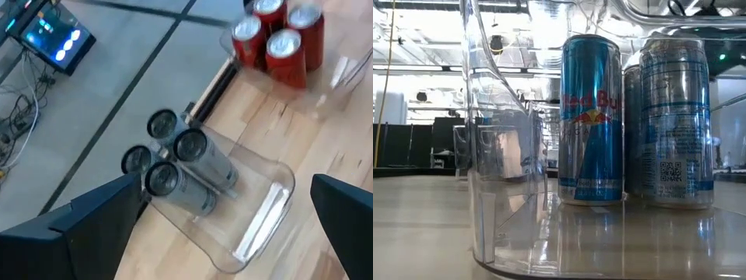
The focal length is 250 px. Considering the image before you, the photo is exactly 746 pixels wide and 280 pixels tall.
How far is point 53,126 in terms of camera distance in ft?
7.434

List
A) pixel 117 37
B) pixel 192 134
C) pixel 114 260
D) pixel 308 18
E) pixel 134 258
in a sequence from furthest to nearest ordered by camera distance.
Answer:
pixel 117 37 → pixel 134 258 → pixel 308 18 → pixel 192 134 → pixel 114 260

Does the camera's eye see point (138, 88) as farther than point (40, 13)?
No

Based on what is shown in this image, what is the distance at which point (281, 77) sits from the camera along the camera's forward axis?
44.8 cm

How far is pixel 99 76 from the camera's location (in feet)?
7.445

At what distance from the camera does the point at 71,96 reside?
2330 mm

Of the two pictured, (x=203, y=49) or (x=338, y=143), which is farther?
(x=203, y=49)

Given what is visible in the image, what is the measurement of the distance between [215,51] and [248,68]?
4.439 ft

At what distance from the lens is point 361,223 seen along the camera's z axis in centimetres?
7.3

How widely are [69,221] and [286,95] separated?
0.506m

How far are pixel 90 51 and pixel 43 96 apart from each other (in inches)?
25.01

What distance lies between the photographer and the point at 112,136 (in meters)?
1.893

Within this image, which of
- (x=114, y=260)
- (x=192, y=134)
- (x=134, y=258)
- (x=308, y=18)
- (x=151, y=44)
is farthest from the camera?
(x=151, y=44)

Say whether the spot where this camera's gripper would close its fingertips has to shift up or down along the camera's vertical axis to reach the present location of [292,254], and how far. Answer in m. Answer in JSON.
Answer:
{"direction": "down", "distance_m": 0.162}

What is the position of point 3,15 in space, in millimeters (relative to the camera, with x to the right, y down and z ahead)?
(-1574, -1070, 2281)

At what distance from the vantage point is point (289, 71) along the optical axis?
1.397ft

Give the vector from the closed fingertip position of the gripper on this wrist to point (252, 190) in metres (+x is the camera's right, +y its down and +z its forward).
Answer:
(0.104, 0.074, 0.350)

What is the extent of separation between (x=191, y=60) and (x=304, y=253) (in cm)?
165.6

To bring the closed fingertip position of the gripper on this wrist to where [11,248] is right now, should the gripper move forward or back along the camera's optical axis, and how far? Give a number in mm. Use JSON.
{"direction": "back", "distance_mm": 62}

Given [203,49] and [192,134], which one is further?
[203,49]

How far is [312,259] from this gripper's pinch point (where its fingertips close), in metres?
0.360

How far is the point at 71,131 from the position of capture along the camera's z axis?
212.8 centimetres

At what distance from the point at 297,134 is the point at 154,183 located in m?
0.284

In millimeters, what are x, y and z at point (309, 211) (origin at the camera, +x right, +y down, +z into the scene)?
(205, 118, 402)

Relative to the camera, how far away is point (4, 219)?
206.0 centimetres

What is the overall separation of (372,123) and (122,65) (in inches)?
81.09

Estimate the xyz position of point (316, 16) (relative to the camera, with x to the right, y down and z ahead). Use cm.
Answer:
(22.3, -21.2, 41.5)
